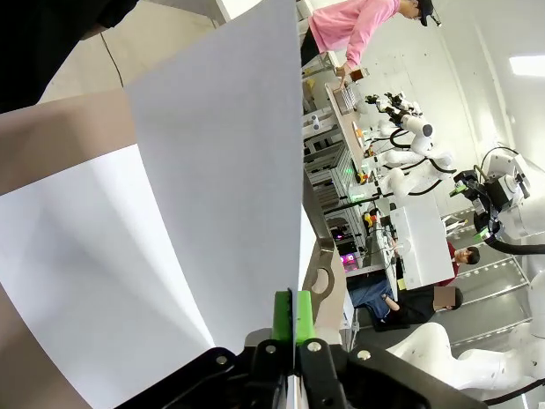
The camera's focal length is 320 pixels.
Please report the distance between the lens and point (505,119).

10.4 feet.

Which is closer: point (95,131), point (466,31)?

Point (95,131) is the nearer one.

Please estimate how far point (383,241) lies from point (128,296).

About 7.4 feet, straight-line.

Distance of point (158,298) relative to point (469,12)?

roughly 14.9 feet

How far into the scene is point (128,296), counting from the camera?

Somewhere near 0.8 feet.

